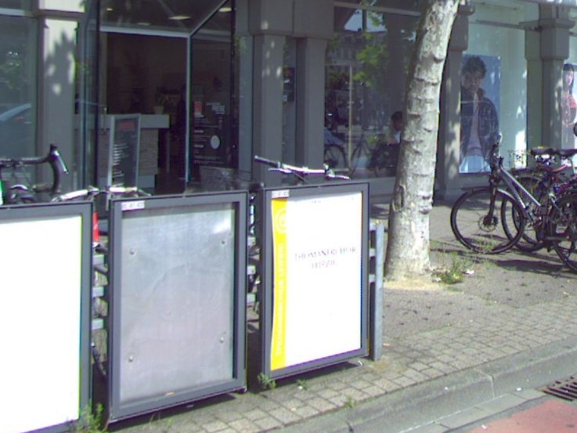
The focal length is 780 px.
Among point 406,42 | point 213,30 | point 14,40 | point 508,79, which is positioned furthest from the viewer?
point 508,79

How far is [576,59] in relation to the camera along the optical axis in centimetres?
1403

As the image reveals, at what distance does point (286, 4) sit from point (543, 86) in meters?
5.39

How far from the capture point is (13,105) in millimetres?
9011

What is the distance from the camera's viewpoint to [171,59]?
18107 millimetres

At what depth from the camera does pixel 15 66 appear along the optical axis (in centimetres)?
895

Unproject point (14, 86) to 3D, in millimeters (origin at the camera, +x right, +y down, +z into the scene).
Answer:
(-3043, -1422, 8973)

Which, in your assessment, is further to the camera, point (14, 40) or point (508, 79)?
point (508, 79)

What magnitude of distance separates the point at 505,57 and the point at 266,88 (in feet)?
18.4

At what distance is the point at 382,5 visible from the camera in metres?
10.1

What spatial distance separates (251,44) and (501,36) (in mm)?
5473

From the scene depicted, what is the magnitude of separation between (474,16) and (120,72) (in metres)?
11.1

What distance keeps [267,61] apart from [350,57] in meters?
4.00

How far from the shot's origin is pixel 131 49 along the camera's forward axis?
65.3 ft

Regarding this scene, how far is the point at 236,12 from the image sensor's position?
9.30 m

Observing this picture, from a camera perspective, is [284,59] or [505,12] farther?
[505,12]

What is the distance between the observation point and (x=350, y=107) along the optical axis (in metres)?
12.8

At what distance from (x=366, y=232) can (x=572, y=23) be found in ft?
20.7

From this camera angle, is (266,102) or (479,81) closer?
(266,102)

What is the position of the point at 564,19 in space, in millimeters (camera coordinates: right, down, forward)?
(4496, -3065, 12004)

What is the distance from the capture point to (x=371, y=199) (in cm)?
421

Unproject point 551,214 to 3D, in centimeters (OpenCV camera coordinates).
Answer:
(230, 0, 665)

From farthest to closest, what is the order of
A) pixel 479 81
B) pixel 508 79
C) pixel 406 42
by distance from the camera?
1. pixel 508 79
2. pixel 479 81
3. pixel 406 42
